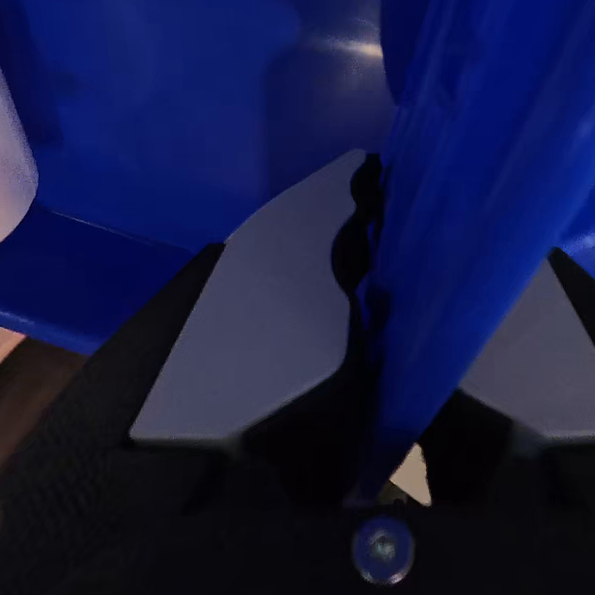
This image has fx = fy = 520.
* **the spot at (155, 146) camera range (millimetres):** 198
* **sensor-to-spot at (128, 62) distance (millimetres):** 172
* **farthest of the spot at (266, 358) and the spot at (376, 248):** spot at (376, 248)
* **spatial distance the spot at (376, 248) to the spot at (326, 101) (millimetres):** 68
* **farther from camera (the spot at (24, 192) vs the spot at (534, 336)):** spot at (24, 192)
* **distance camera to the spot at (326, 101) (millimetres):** 155
